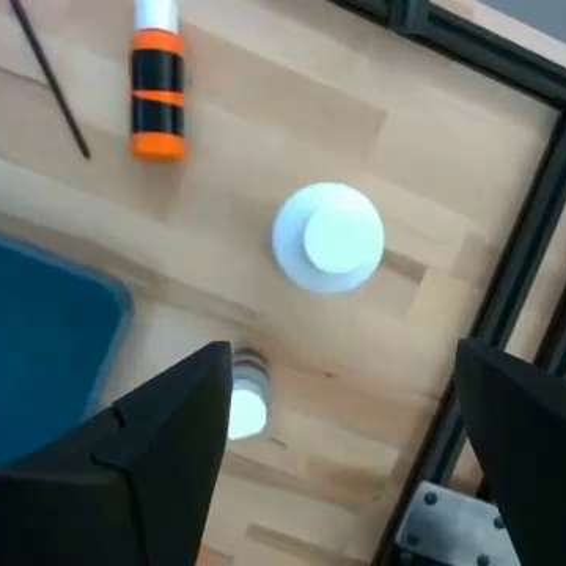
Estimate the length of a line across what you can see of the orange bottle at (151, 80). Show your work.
Physical span: about 3.0 cm
Endpoints: (132, 80), (183, 80)
Span in the image = 183 - 132 = 51 px
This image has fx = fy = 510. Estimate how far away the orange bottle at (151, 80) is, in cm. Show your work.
Depth = focal length * physical span / span in the image = 510 * 3.0 / 51 = 30.0 cm
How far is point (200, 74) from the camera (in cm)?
34.4
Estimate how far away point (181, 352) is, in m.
0.36
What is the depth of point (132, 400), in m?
0.08
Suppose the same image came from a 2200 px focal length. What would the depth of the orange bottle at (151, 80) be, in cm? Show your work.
Depth = focal length * physical span / span in the image = 2200 * 3.0 / 51 = 129.4 cm
